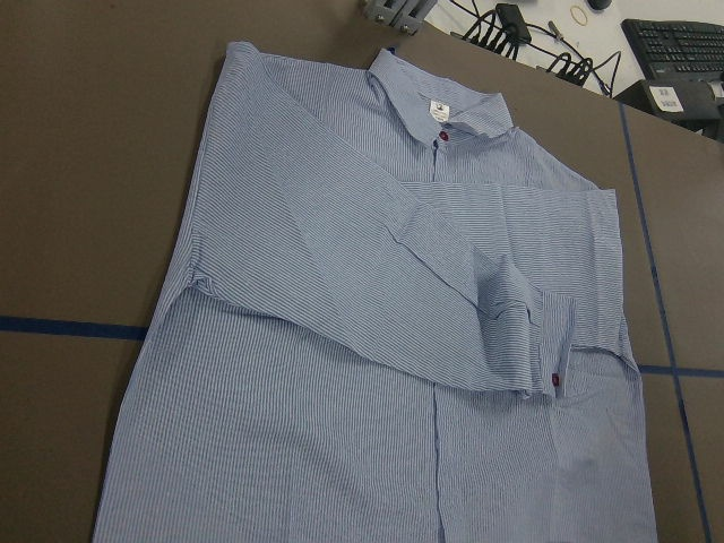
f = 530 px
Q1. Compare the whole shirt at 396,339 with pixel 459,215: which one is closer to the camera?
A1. The whole shirt at 396,339

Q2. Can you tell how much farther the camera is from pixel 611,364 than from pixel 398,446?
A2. About 15.3 cm

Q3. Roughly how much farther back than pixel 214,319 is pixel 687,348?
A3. About 27.1 cm

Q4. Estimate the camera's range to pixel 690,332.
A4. About 69.7 cm

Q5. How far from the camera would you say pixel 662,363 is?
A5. About 65.1 cm

